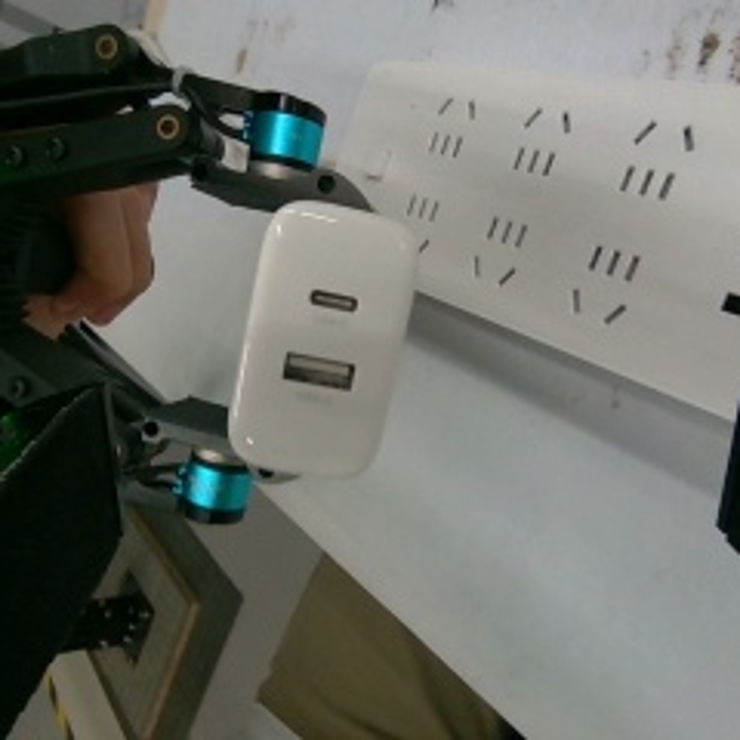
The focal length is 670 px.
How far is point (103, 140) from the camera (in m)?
0.142
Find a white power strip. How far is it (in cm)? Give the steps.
Location: (682, 232)
Opposite edges: (652, 387), (675, 86)
Apparent size = √((675 − 652)² + (387 − 86)²) = 302 px
Actual size ≈ 8.9 cm
Distance = focal length × actual size / apparent size = 670 × 8.9 / 302 = 19.7 cm
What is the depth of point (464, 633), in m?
0.259
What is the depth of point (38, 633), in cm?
7.5
